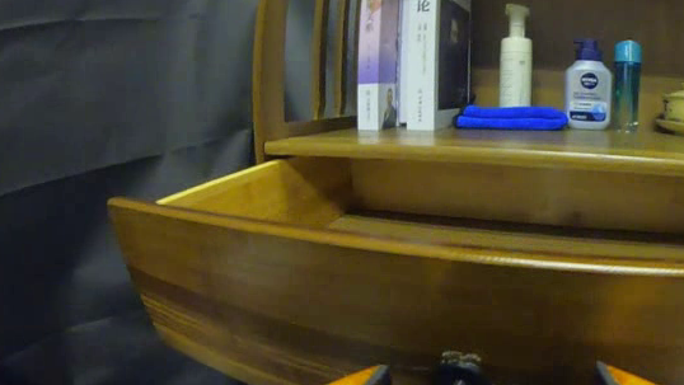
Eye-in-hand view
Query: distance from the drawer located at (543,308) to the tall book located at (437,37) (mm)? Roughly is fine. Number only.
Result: 417
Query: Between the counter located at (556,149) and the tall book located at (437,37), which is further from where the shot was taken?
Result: tall book
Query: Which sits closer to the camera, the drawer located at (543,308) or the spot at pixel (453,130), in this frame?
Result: drawer located at (543,308)
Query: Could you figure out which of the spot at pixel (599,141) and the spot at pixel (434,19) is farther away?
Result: spot at pixel (434,19)
